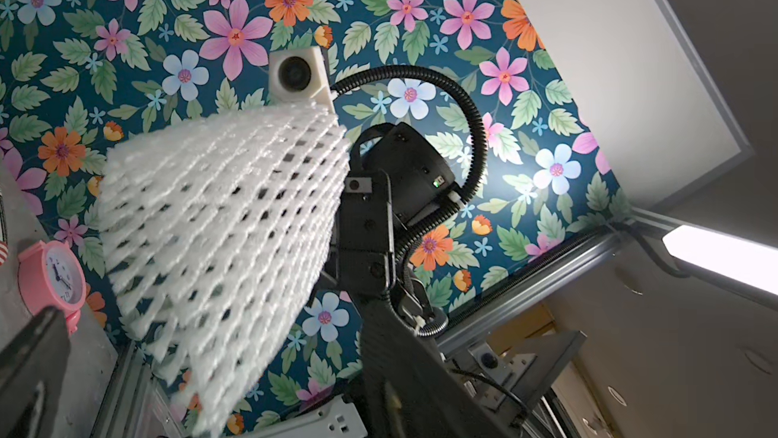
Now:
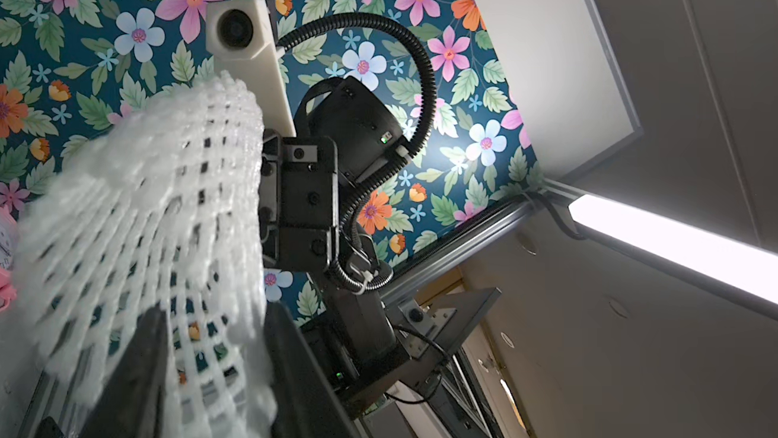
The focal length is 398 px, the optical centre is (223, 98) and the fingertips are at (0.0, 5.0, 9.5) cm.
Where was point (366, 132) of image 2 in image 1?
[418, 175]
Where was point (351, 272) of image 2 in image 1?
[403, 315]
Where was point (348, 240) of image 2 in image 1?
[401, 281]
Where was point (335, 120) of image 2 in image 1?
[388, 162]
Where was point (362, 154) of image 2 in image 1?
[414, 196]
